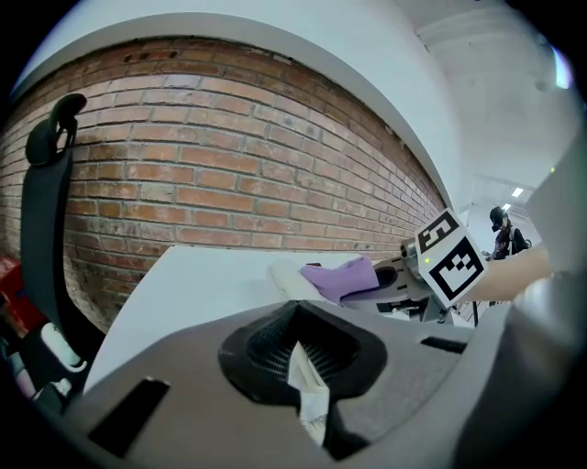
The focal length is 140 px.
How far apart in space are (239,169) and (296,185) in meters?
0.195

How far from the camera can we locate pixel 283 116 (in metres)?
0.372

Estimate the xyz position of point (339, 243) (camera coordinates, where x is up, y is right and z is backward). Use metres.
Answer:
(-0.045, 0.213, -0.638)

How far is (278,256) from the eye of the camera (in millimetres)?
473

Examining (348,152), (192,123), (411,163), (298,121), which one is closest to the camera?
(192,123)

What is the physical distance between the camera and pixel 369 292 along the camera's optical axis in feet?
0.561

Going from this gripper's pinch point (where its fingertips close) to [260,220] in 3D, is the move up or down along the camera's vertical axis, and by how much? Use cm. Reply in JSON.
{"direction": "up", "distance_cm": 9.8}

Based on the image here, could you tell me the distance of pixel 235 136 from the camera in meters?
0.341

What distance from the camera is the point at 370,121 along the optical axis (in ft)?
1.643

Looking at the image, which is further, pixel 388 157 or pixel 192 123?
pixel 388 157

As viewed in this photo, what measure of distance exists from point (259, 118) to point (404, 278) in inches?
20.60

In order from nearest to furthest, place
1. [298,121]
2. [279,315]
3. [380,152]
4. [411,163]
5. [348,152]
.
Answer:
[279,315] < [298,121] < [348,152] < [380,152] < [411,163]

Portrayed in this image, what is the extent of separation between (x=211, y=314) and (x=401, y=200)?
1.088 m

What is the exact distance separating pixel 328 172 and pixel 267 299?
47.8 centimetres

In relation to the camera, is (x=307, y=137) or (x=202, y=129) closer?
(x=202, y=129)

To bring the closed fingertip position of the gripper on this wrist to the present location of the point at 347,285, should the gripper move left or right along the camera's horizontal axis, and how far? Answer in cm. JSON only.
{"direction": "right", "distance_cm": 6.6}

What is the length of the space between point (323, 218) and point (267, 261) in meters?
0.283

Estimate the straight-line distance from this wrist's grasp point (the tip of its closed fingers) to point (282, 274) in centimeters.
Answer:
11.4

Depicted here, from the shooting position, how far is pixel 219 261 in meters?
0.357

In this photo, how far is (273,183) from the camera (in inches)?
17.05

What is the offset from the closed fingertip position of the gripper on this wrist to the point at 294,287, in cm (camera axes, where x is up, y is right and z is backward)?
(-2.5, -0.8, -8.6)

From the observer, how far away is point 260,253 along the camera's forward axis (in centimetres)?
46.8

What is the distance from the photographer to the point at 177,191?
32.2cm

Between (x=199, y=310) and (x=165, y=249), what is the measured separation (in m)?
0.306

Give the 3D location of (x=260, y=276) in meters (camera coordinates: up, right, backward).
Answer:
(-0.110, -0.090, -0.343)

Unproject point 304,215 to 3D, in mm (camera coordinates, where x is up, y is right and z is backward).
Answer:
(68, 35, -515)

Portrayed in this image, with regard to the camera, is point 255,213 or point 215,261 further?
point 255,213
